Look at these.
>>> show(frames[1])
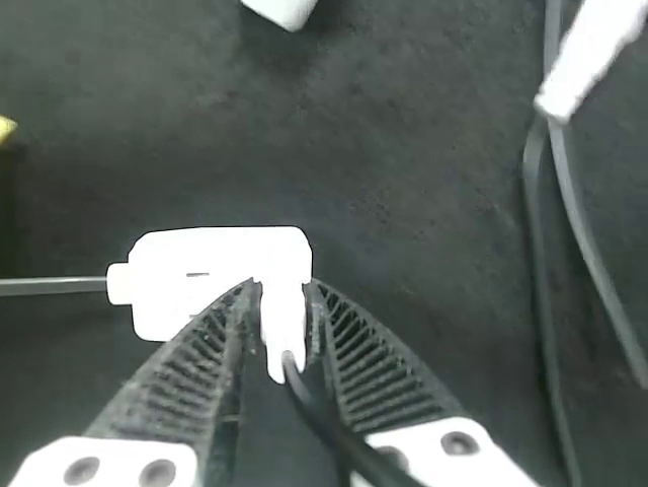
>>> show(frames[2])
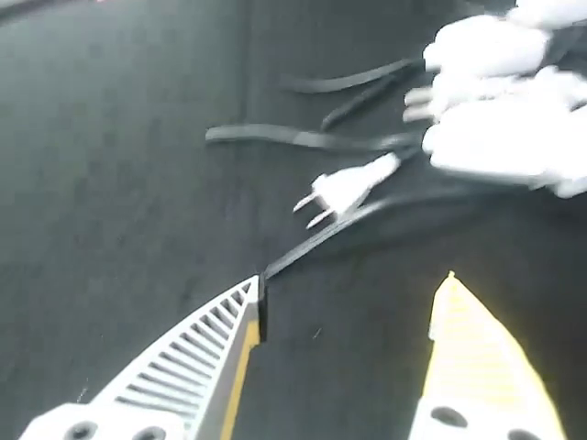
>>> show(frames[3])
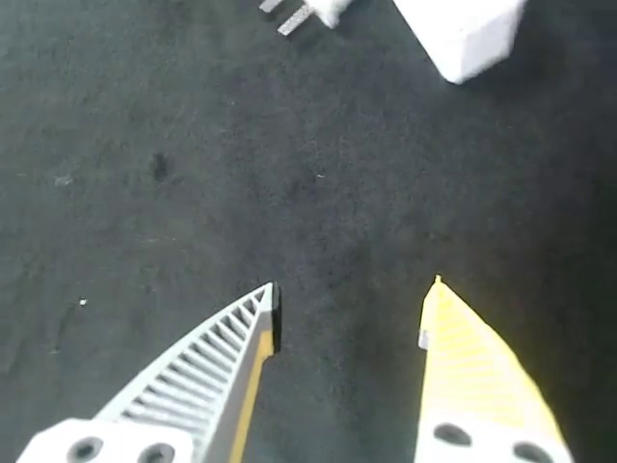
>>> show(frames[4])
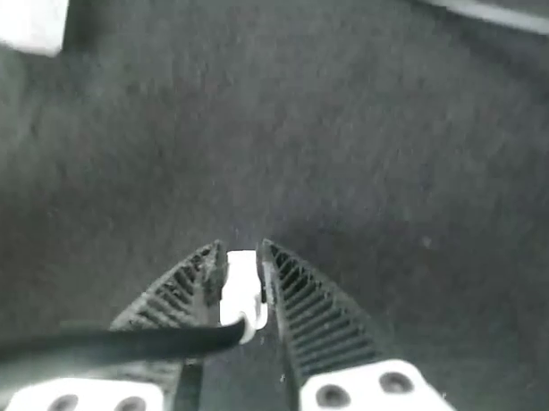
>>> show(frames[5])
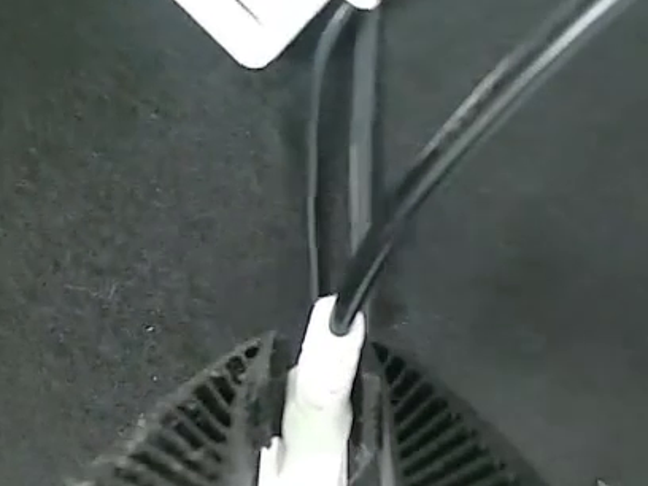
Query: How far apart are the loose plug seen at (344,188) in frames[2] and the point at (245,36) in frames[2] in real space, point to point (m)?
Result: about 0.16 metres
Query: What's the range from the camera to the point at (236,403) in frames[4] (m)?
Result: about 0.16 metres
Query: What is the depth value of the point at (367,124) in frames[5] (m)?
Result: about 0.18 metres
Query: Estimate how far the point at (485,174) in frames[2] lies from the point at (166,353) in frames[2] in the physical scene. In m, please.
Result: about 0.16 metres
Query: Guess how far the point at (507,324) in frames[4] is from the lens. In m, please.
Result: about 0.16 metres
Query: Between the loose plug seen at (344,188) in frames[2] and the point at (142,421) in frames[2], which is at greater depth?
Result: the loose plug seen at (344,188) in frames[2]
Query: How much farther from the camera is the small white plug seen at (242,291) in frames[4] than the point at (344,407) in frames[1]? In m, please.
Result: 0.03 metres
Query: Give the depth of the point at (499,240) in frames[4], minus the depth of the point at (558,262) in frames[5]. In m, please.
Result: -0.04 metres
